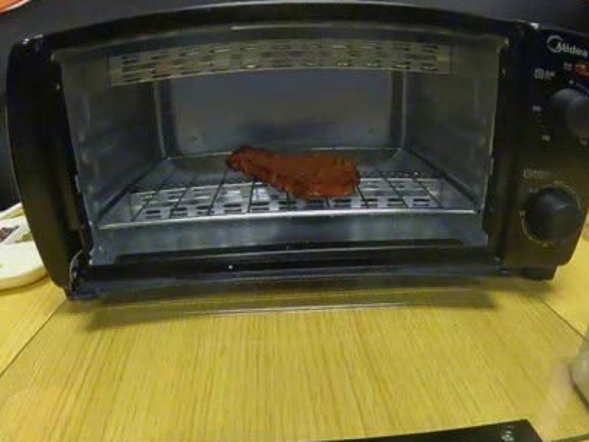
**Question:** Estimate depth: the food at (295,171). (in centimeters) Just the number.
**Answer:** 30.4

**Question:** Say the depth of the spot at pixel (381,263). (in centimeters) Just the number.
**Answer:** 26.3

**Question:** Please report the distance between the lens and the spot at pixel (499,164). (in centimeters) Just the number.
**Answer:** 24.5

**Question:** In this picture, how far from the camera is the spot at pixel (159,5), in centimeters? Just the number.
**Answer:** 52.8

**Question:** The spot at pixel (106,367) and the spot at pixel (423,193): which of them is farther from the lens?
**Answer:** spot at pixel (423,193)

